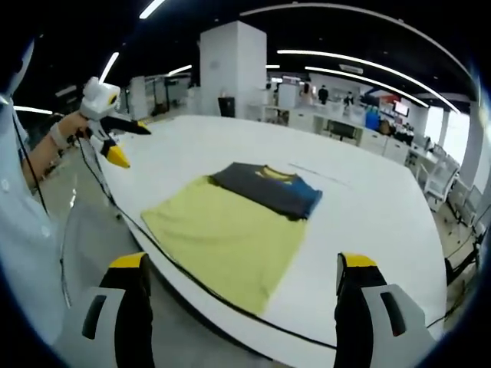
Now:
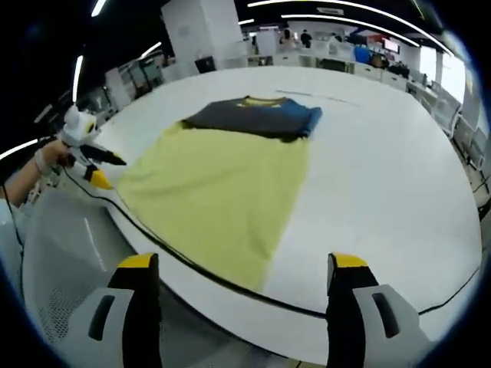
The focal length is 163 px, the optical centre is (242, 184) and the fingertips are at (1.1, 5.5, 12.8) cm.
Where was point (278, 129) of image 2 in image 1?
[286, 208]
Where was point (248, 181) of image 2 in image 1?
[260, 246]
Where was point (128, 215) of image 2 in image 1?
[159, 248]
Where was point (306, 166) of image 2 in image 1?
[301, 242]
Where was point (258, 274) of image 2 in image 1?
[260, 305]
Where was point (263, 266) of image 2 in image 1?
[263, 301]
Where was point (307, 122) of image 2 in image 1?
[309, 205]
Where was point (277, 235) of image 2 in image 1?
[275, 283]
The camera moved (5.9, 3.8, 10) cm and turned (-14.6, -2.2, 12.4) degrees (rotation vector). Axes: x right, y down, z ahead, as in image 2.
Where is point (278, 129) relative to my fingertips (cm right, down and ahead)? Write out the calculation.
In image 1: (286, 208)
Lens distortion: too large to triangulate
Depth ~ 28.8 cm
Right of the camera ~ 6.6 cm
Down from the camera ~ -10.2 cm
From the fingertips = (right, down, depth) - fingertips = (6.6, -10.2, 28.8) - (1.1, 5.5, 12.8) = (5.5, -15.7, 16.0) cm
Between the fingers? no
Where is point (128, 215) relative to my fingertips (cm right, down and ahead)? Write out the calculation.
In image 1: (159, 248)
Lens distortion: too large to triangulate
Depth ~ 23.2 cm
Right of the camera ~ -20.2 cm
Down from the camera ~ 5.6 cm
From the fingertips = (right, down, depth) - fingertips = (-20.2, 5.6, 23.2) - (1.1, 5.5, 12.8) = (-21.3, 0.1, 10.4) cm
Between the fingers? no
